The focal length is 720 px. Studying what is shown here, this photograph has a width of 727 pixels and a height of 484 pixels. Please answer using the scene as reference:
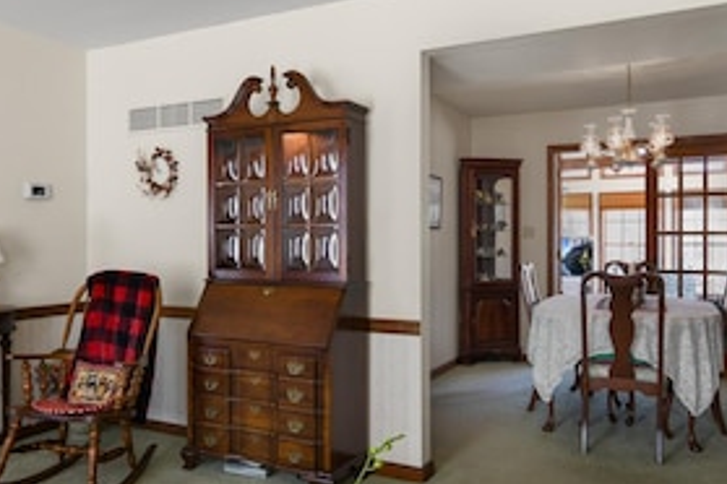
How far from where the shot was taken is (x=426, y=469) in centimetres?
360

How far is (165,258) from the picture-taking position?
4.34 m

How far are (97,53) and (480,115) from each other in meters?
3.96

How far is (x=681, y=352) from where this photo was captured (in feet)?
13.5

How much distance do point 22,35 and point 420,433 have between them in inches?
127

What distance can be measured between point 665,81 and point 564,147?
1.42 meters

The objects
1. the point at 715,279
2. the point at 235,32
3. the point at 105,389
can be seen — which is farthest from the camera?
the point at 715,279

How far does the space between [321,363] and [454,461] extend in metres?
1.08

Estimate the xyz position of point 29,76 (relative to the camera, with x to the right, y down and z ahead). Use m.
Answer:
(-2.02, -0.99, 4.19)

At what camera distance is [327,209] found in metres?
3.59

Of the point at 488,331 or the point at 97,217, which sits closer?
the point at 97,217

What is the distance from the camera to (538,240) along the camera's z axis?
23.7 feet

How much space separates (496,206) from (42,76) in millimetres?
4407

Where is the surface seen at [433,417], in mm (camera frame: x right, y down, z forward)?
(456, 1190, 4868)

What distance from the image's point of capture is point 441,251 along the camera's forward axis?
657cm

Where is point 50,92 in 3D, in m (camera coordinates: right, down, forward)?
(-1.95, -0.93, 4.32)

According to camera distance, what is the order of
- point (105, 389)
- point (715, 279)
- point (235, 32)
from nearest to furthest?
point (105, 389), point (235, 32), point (715, 279)

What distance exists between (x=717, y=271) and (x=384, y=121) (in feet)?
13.8

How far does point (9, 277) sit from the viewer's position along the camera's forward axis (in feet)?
13.3

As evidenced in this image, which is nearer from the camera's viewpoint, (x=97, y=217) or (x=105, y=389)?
(x=105, y=389)

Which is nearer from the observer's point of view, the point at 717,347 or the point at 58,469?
the point at 58,469

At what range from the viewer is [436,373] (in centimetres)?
649

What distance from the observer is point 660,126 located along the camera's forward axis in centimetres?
518
